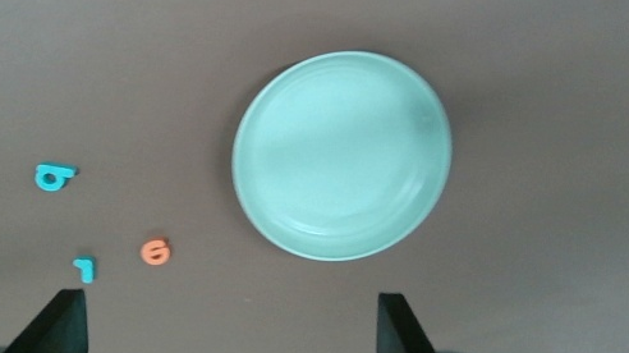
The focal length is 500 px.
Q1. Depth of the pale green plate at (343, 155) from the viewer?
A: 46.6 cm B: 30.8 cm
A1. A

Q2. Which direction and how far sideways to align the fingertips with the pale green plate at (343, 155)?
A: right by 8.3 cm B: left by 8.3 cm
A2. A

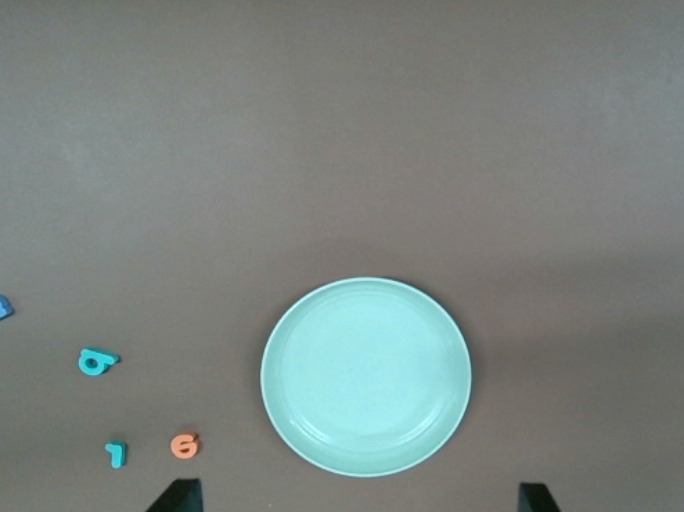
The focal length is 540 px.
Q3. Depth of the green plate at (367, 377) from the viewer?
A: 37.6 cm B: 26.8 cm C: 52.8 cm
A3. C

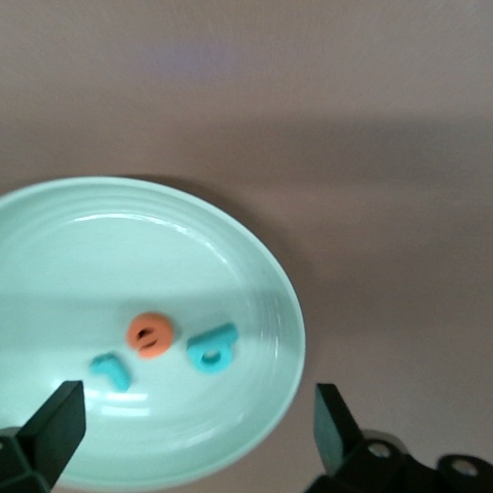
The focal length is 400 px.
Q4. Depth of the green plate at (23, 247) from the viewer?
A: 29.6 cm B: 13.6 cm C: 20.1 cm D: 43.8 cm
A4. C

